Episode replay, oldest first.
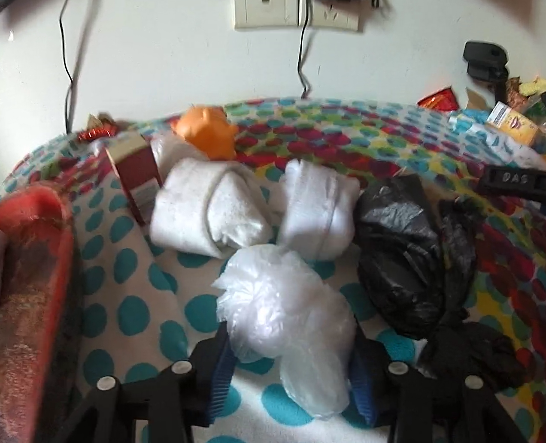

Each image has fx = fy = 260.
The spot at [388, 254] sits 0.117 m from the camera.
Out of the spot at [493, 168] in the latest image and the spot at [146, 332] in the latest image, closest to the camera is the spot at [146, 332] in the latest image.
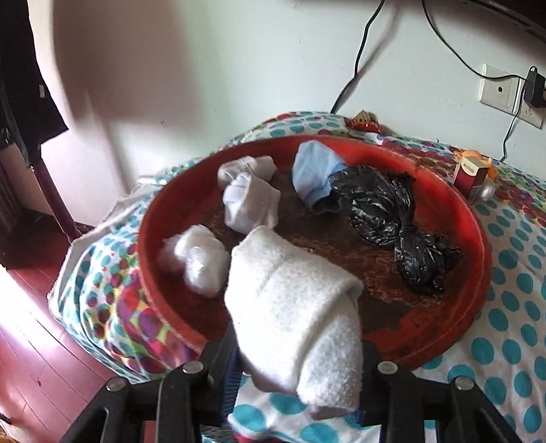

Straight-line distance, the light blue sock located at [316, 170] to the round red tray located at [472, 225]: 0.179 m.
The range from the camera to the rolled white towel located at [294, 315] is 0.079 m.
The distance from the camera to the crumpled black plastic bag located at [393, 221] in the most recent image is 0.212 m.
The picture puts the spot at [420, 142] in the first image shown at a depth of 0.286 m.
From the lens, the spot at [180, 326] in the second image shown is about 0.142 m away.
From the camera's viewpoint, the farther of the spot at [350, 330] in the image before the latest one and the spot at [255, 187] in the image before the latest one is the spot at [255, 187] in the image before the latest one.
